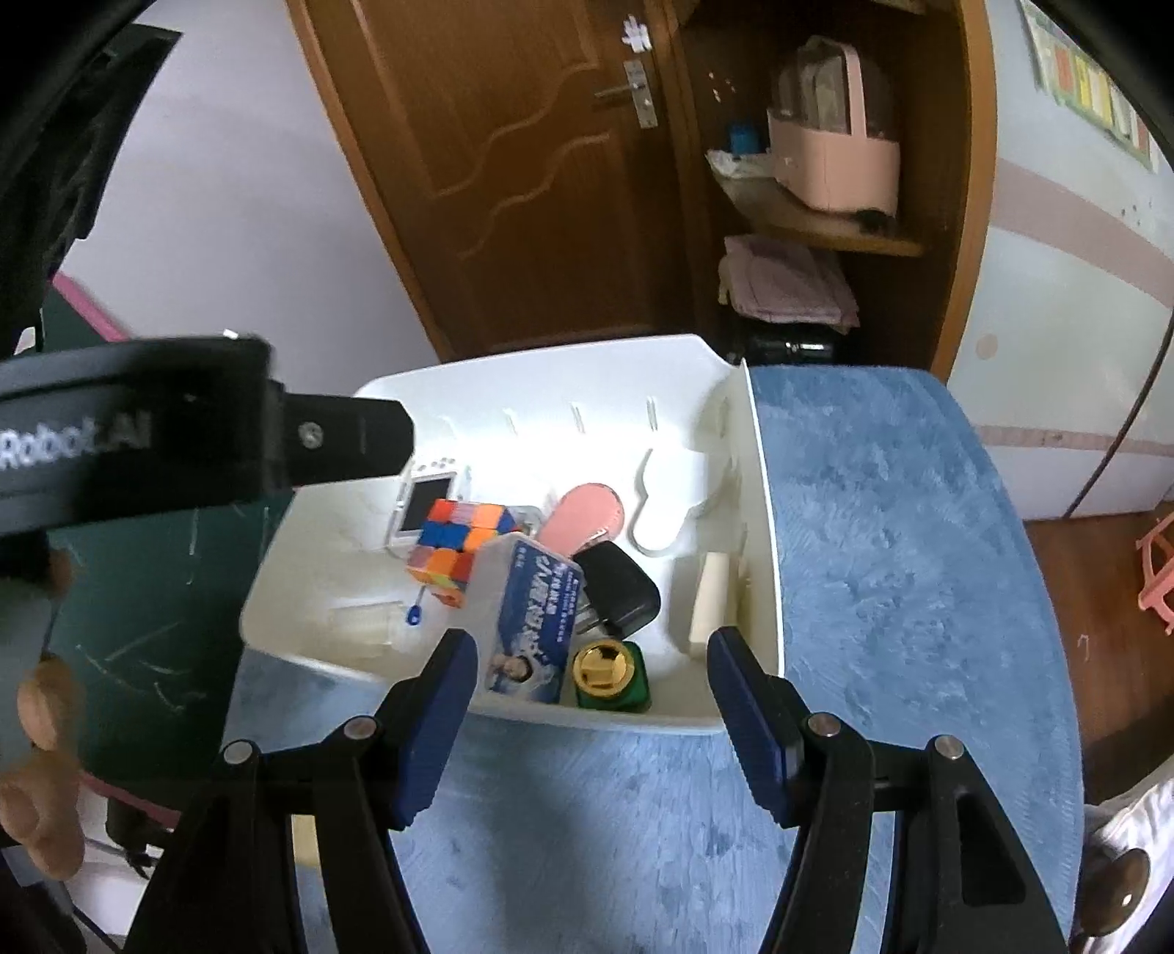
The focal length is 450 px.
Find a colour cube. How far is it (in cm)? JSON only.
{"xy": [454, 528], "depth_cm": 25.9}
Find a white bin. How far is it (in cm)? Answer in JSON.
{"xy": [544, 422], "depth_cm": 34.9}
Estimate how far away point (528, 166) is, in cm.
84.9
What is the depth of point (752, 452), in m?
0.22
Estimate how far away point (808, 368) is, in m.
0.35
